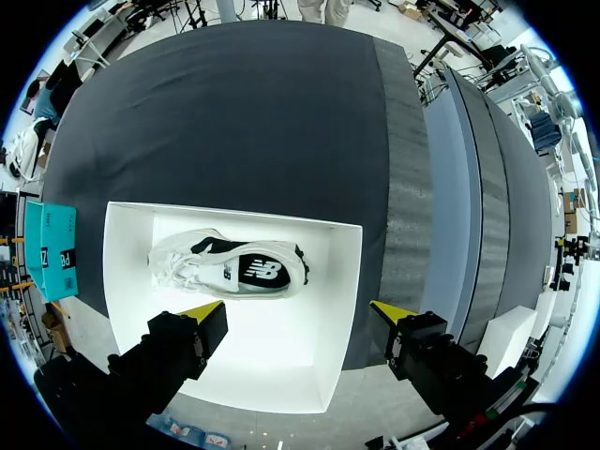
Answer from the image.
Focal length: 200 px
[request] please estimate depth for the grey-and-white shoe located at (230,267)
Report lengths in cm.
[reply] 26.4 cm
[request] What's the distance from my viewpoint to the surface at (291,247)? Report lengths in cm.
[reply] 34.9 cm
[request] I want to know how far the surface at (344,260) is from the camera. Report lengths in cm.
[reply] 26.8 cm
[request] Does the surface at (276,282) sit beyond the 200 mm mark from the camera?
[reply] yes
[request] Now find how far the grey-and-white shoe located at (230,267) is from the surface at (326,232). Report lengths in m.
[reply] 0.182 m
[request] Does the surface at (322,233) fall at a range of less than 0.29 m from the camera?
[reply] no
